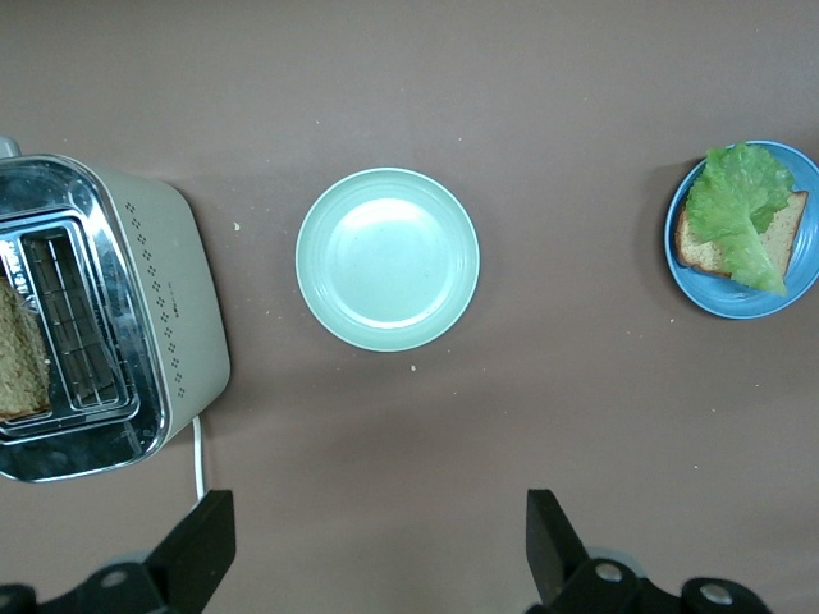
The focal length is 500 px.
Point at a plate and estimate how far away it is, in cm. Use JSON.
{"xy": [388, 259], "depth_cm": 55.5}
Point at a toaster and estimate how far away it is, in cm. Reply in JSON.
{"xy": [104, 252], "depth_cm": 36.9}
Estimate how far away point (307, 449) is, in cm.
58.8
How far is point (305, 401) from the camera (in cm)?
58.0
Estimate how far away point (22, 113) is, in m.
0.520
